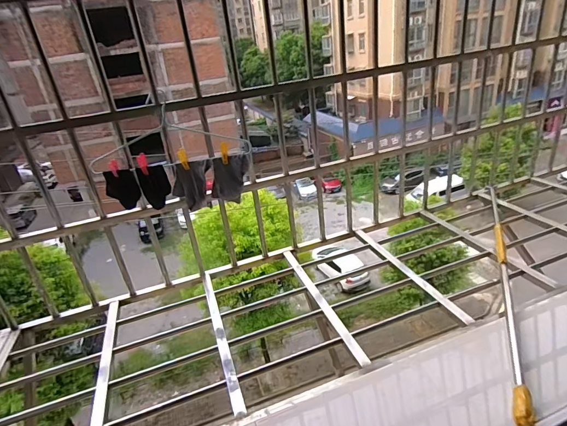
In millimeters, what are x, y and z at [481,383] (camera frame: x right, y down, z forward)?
(844, 727, 1495)

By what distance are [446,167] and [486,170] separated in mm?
165

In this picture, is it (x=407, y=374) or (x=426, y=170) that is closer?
(x=426, y=170)

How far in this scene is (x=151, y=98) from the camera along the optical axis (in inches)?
36.54

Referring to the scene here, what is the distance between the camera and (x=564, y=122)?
1.376m

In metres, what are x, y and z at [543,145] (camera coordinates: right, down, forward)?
(1.026, -0.265, 1.385)

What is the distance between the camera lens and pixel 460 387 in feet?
4.848

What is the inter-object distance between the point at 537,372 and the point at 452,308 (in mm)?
1099

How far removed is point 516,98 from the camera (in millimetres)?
1278

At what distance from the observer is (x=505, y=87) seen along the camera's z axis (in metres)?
1.244

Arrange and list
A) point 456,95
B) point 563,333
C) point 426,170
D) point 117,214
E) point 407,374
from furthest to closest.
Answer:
point 563,333, point 407,374, point 426,170, point 456,95, point 117,214

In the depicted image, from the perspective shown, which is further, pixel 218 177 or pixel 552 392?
pixel 552 392

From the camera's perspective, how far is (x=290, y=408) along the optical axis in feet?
4.251

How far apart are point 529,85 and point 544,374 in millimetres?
1253

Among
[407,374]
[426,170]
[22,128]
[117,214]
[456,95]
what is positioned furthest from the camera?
[407,374]

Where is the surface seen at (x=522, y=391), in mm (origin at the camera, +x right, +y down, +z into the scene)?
(402, 300, 589)

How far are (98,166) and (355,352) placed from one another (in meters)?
0.781

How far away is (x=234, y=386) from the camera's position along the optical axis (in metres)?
0.733

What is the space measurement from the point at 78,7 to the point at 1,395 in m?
0.909

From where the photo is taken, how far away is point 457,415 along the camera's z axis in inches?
57.84

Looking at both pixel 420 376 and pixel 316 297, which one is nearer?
pixel 316 297

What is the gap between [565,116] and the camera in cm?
136.6

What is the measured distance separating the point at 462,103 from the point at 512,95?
0.238 m
